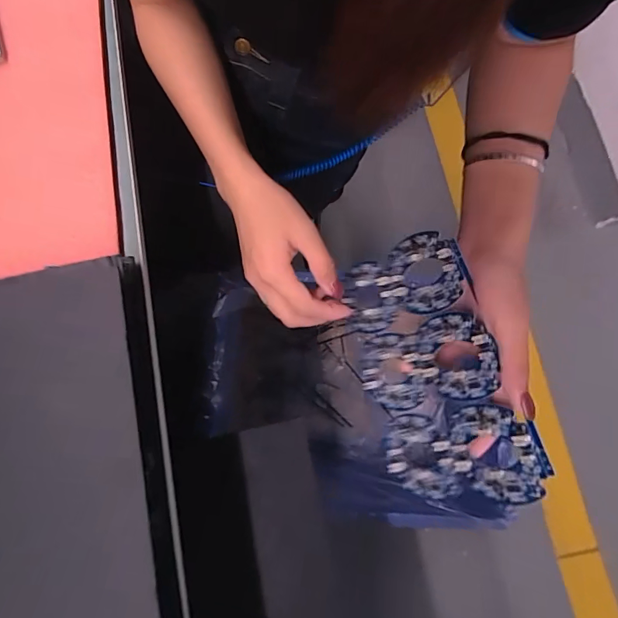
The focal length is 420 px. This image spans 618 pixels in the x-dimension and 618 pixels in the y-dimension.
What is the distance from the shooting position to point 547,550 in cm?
108.8

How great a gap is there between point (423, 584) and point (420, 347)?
899 mm

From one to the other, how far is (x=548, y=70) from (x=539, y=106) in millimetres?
29

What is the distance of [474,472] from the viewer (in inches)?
14.09

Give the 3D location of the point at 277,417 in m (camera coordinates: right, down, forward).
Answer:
(-0.078, 0.226, 0.980)

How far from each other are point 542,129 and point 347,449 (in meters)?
0.846

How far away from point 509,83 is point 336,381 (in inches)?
31.19

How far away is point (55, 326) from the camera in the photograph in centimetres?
42.2

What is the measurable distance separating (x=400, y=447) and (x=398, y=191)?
77.2cm

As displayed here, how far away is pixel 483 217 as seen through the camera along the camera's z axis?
33.8 centimetres

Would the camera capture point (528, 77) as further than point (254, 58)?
No

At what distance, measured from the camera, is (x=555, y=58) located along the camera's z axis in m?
0.335

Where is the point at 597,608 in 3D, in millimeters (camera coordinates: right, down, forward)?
(610, 626, 1113)

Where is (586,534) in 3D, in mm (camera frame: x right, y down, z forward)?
(596, 474, 1098)

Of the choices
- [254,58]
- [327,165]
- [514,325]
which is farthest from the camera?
[327,165]

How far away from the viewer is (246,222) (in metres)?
0.333

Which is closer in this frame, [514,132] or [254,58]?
[514,132]

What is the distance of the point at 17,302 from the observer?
39.1 cm

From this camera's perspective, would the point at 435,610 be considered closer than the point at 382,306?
No

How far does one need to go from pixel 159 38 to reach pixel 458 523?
0.847 m

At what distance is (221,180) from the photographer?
343 millimetres

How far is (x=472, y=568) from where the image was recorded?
1.083 meters

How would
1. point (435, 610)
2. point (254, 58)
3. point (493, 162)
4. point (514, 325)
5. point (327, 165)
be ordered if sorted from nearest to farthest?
1. point (514, 325)
2. point (493, 162)
3. point (254, 58)
4. point (327, 165)
5. point (435, 610)
